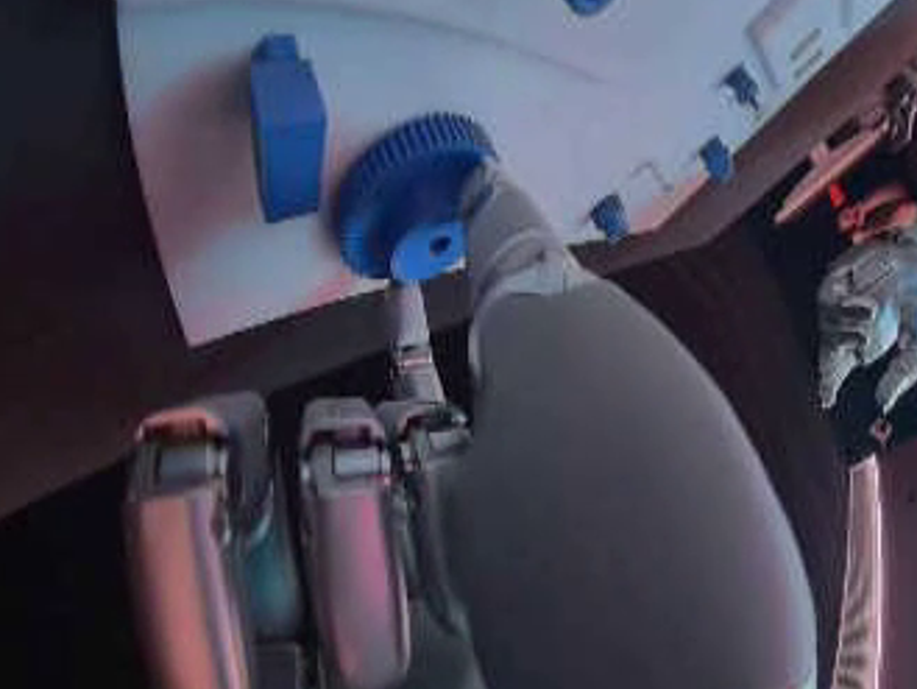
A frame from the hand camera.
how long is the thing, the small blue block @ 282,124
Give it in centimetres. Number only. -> 3.1
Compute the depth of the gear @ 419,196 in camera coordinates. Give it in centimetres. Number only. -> 10.9
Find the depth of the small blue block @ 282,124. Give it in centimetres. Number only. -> 5.1
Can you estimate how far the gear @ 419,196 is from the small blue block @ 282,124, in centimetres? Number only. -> 5.9
